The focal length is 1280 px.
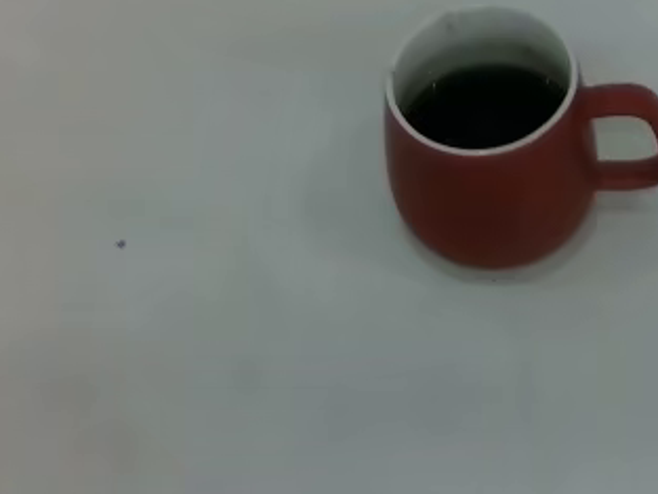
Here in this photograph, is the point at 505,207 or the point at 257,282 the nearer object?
the point at 505,207

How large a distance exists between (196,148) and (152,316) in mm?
94

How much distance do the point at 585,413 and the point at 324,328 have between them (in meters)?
0.12

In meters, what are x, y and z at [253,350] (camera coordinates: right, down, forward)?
(-0.034, 0.046, 0.576)

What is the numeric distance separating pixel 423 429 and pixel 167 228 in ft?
0.54

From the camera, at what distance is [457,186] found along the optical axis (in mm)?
524

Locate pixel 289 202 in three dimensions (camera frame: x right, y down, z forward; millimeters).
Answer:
(-19, -21, 615)

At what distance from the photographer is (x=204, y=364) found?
576 mm

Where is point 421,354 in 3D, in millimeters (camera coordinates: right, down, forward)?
(41, 47, 562)

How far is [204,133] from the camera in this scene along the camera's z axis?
25.34 inches

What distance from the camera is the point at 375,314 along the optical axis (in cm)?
57.6

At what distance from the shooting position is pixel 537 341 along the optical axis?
0.56 meters

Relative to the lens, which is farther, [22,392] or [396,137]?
[22,392]

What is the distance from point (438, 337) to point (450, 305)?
0.02 metres

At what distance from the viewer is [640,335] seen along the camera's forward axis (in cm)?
55.0

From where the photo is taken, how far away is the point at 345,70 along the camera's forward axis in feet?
2.14

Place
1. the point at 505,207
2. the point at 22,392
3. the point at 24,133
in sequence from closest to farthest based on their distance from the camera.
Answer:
the point at 505,207, the point at 22,392, the point at 24,133

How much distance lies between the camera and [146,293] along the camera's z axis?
0.60 metres

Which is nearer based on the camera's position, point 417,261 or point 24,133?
point 417,261

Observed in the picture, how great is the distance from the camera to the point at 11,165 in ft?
2.13

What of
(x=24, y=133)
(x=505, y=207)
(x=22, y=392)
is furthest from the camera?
(x=24, y=133)

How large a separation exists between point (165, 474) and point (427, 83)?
0.20 meters

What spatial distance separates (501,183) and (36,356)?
227 millimetres
